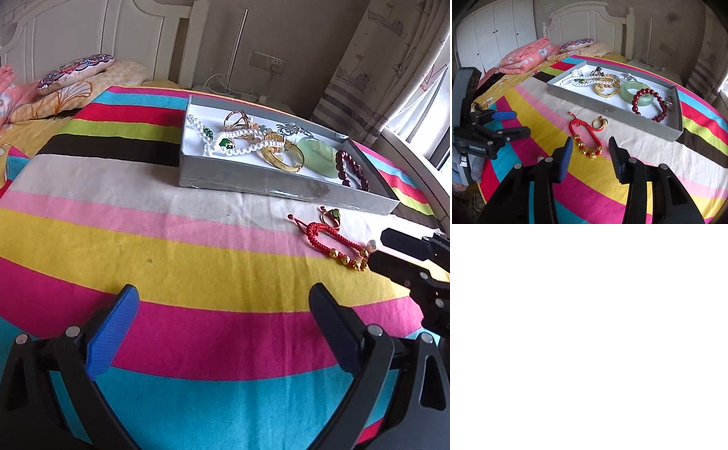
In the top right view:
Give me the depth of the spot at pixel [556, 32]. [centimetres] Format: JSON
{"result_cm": 122.9}
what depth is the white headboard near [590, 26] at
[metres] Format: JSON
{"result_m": 0.920}
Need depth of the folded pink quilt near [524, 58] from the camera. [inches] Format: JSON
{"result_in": 31.1}
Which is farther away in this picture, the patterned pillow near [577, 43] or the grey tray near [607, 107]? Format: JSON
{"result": "patterned pillow"}
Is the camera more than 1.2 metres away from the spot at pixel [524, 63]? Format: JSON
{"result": false}
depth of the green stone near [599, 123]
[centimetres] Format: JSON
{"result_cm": 18.1}
